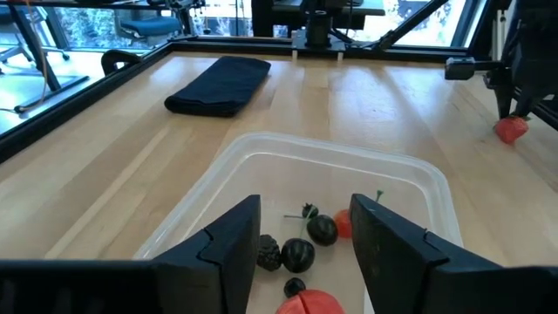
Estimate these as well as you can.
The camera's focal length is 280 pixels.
Question: Edge to edge, how wide is the small dark stemmed fruit seen at (320,227) in millimeters?
Answer: ~23 millimeters

Question: Which is further into the scene, the red strawberry seen at (512,126) or the small dark stemmed fruit seen at (320,227)?
Answer: the red strawberry

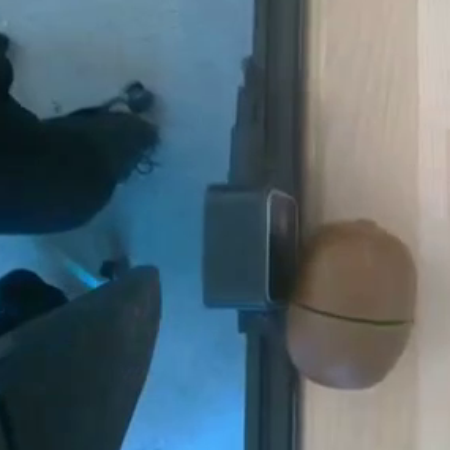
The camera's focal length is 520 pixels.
Question: Edge to edge, how wide is the brown kiwi-like fruit in millimeters?
Answer: ~45 millimeters

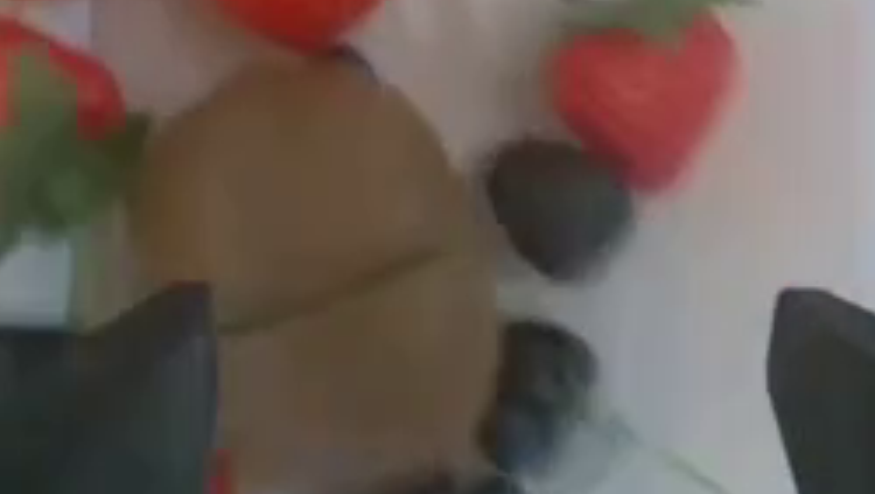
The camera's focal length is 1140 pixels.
Question: Edge to edge, how wide is the dark berry seen at (561,197) in millimeters?
Answer: ~27 millimeters

